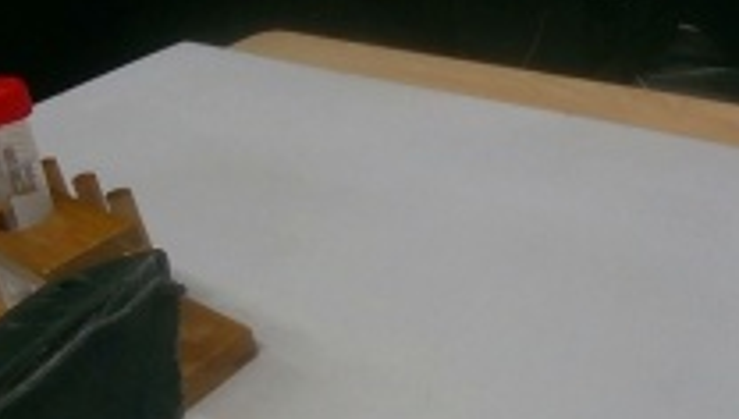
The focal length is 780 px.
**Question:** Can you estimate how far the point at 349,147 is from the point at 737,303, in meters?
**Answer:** approximately 0.264 meters

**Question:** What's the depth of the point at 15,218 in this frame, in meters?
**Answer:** approximately 0.285 meters

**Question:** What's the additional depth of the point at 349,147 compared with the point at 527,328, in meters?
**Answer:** approximately 0.178 meters

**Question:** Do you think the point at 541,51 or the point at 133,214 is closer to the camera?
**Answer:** the point at 133,214

